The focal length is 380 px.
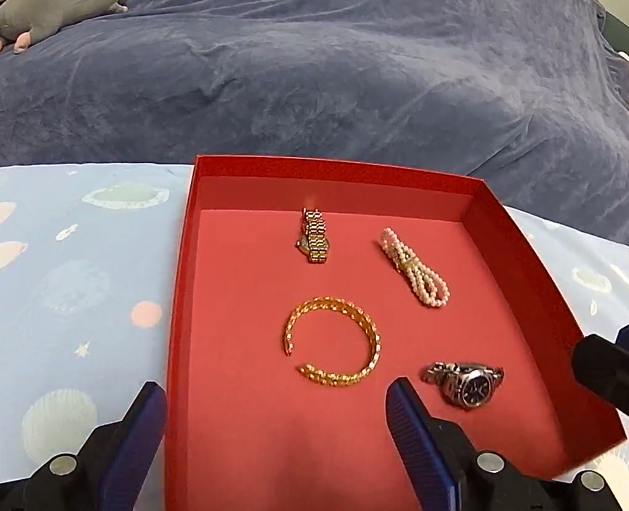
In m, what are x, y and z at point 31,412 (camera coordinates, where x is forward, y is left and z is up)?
(0.150, 0.151, -0.082)

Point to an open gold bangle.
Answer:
(332, 341)

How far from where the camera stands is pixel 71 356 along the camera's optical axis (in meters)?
0.181

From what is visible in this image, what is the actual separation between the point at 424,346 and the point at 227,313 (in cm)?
12.4

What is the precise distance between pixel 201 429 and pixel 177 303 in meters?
0.064

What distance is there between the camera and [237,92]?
69.8 cm

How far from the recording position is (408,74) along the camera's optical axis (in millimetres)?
718

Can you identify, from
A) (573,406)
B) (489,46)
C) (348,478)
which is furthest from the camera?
(489,46)

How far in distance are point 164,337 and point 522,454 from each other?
22.6 centimetres

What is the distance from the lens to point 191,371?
0.621 ft

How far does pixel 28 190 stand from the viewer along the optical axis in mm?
279

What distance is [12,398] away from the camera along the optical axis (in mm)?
152

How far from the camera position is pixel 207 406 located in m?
0.177

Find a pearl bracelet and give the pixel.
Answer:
(416, 267)

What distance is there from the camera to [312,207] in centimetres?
30.2

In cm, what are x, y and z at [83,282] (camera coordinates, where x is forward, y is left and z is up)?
(21.8, 15.1, -1.5)

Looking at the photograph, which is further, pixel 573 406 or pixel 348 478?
pixel 573 406

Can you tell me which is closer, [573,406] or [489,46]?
[573,406]

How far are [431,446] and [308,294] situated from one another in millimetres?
169

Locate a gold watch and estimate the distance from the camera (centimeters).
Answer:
(315, 236), 27.2 centimeters

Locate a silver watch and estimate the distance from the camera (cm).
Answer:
(466, 383), 19.7 cm

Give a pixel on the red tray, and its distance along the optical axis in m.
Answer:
(209, 186), 0.271 m
